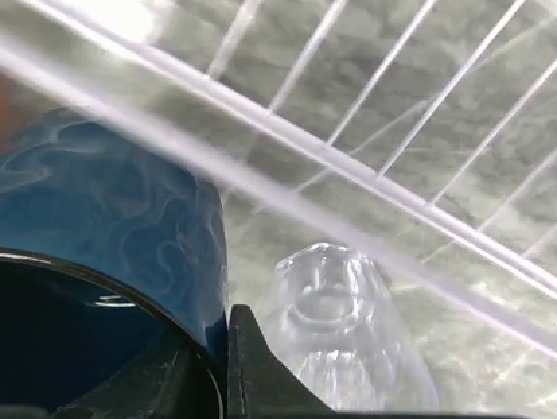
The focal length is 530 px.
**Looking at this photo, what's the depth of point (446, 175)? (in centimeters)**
27.2 cm from the camera.

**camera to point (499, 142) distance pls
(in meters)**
Close to 0.264 m.

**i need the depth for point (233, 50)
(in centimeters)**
It's about 24.3 cm away.

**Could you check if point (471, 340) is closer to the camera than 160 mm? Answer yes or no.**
no

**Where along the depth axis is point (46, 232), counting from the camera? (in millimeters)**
I'd say 103 mm.

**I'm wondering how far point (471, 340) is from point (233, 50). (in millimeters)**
The distance is about 216 mm.

